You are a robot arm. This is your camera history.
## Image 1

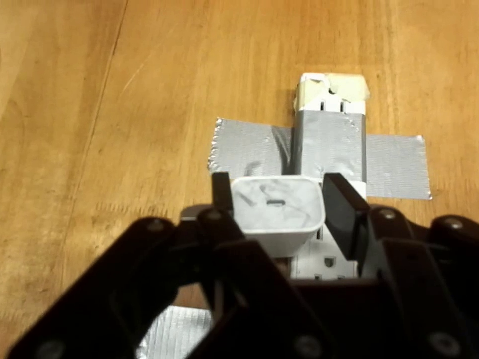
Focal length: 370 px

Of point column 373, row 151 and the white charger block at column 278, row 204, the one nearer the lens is the white charger block at column 278, row 204.
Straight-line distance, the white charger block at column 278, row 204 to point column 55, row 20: 28 cm.
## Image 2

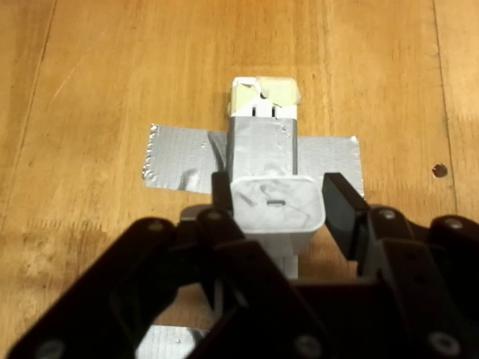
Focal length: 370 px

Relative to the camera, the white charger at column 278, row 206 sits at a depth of 16 cm.
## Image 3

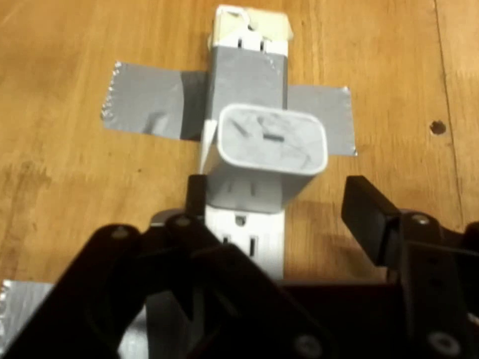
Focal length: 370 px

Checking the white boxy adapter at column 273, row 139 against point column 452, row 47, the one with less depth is the white boxy adapter at column 273, row 139.
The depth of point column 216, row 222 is 17 cm.
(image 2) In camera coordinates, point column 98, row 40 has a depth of 29 cm.
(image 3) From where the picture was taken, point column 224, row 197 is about 16 cm away.
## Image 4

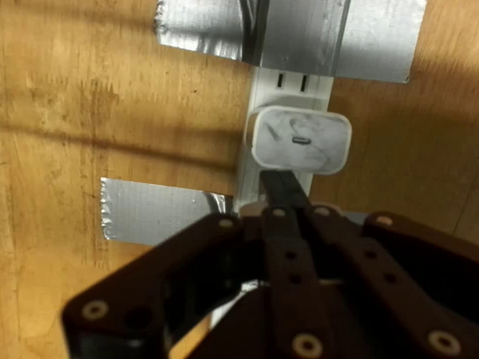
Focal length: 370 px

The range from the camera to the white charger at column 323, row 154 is 16 cm.
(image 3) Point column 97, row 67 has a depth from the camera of 23 cm.
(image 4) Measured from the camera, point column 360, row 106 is 23 cm away.
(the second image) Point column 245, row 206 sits 16 cm from the camera.
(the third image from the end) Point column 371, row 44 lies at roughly 29 cm from the camera.
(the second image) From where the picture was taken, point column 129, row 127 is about 27 cm away.
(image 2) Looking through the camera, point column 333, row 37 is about 29 cm away.
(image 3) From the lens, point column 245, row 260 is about 10 cm away.
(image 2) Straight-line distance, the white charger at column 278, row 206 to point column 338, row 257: 10 cm.
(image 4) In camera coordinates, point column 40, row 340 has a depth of 29 cm.
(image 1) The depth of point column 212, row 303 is 11 cm.
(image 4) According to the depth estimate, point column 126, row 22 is 22 cm from the camera.
